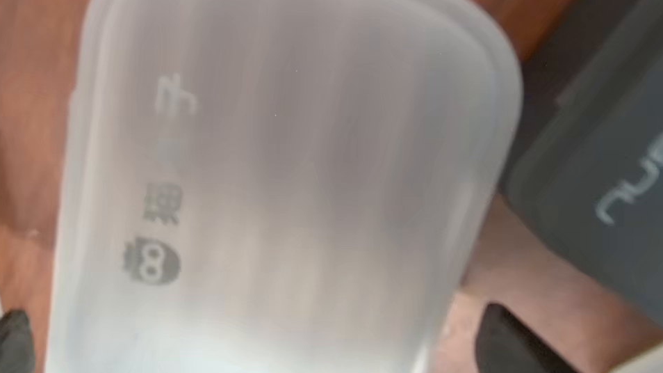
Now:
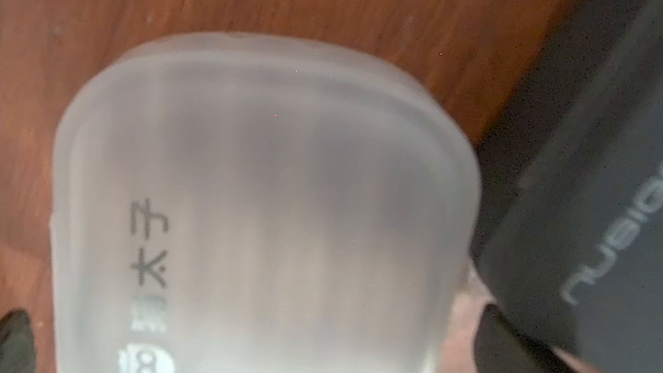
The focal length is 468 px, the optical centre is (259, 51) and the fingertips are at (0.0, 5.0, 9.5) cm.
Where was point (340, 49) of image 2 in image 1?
out of view
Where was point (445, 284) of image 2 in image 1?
[469, 217]
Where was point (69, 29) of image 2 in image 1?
out of view
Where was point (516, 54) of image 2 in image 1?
out of view
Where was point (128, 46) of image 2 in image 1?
out of view
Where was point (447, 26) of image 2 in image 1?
out of view
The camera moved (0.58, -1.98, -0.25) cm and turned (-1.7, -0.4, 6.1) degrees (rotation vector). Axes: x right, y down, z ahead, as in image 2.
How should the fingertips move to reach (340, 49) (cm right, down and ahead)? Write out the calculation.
Same point in image 1: out of view, so can't triangulate
Depth ~ 8.6 cm
Right of the camera = (x - centre x) * depth / focal length = (340 - 259) * 8.6 / 468 = 1.5 cm
Down from the camera = (y - centre y) * depth / focal length = (49 - 51) * 8.6 / 468 = 0.0 cm
From the fingertips = (right, down, depth) - fingertips = (1.5, 0.0, 8.6) - (0.0, 5.0, 9.5) = (1.5, -5.0, -0.9) cm
Between the fingers? no
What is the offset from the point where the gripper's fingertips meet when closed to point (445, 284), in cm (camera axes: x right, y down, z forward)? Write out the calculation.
Same point in image 1: (469, 217)
Lens distortion: small
Corrected for the turn = (469, 217) rotated by (1.7, 0.4, -6.1) degrees = (487, 179)
Shift in y = 179 - 284 = -105 px
Pixels from centre = 179 - 51 = 128 px
Depth = (focal length * move down - pixels from centre * move ahead) / shift = (468 * (-1.98) - 128 * (-0.25)) / (-105) = (-926.64 - (-32)) / (-105) = -894.64 / (-105) = 8.5 cm
Right of the camera ~ 3.4 cm
Down from the camera ~ 4.0 cm
From the fingertips = (right, down, depth) - fingertips = (3.4, 4.0, 8.5) - (0.0, 5.0, 9.5) = (3.4, -1.0, -1.0) cm
Between the fingers? maybe
